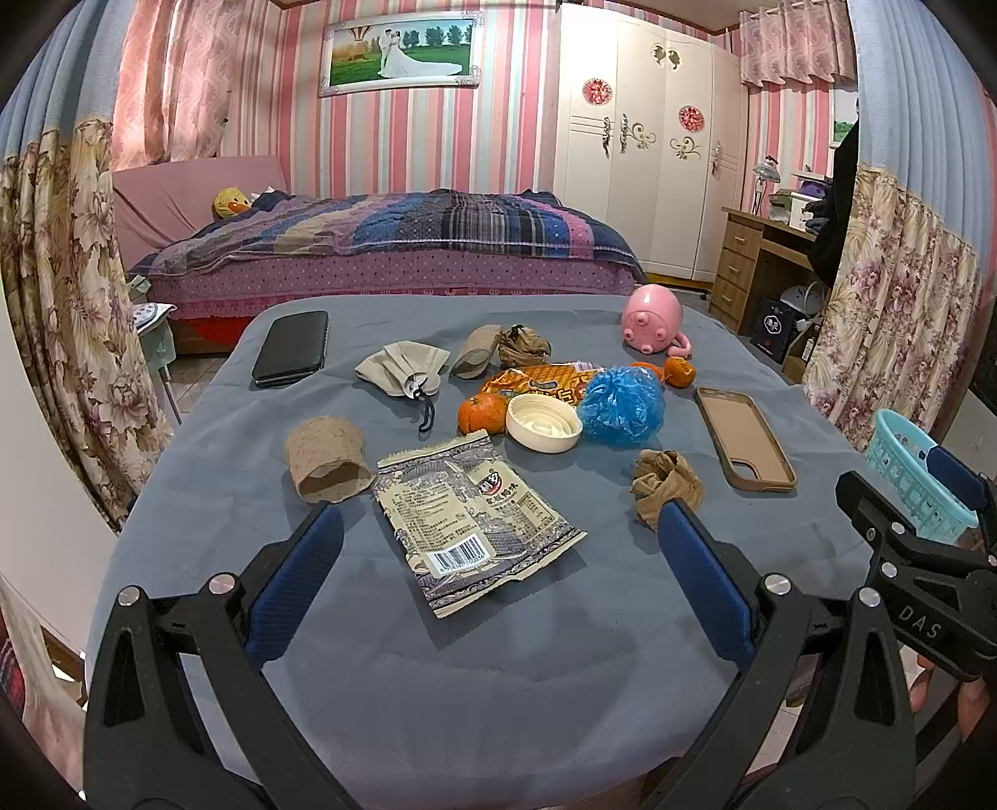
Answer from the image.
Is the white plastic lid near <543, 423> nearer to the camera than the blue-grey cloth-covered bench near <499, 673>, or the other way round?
the blue-grey cloth-covered bench
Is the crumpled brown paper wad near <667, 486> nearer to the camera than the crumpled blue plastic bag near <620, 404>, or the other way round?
the crumpled brown paper wad
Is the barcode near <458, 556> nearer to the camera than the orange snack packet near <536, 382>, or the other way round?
the barcode
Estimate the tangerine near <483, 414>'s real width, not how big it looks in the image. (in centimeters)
3.8 cm
